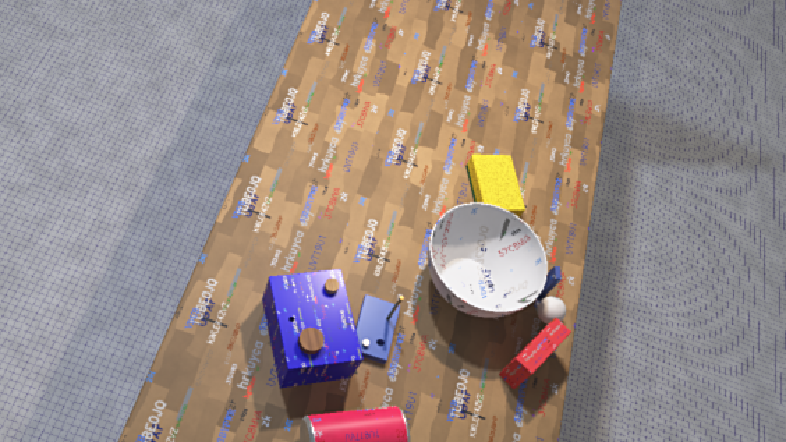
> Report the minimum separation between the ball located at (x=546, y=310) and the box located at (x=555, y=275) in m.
0.007 m.
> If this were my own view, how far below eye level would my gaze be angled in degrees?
54 degrees.
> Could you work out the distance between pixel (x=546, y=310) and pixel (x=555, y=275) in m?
0.050 m.
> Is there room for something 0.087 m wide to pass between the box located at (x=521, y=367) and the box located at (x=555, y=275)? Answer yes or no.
No.
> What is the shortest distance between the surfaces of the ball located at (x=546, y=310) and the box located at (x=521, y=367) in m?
0.014 m.
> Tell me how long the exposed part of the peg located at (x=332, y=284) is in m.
0.009 m.
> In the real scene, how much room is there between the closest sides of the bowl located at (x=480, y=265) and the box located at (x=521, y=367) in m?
0.039 m.
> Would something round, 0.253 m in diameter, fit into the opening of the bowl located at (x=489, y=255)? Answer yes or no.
No.
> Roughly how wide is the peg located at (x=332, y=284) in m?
0.019 m.
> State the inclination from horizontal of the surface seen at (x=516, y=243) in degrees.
67 degrees.
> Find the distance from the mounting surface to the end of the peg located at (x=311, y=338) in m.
0.012 m.
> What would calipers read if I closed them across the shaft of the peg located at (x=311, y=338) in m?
0.031 m.
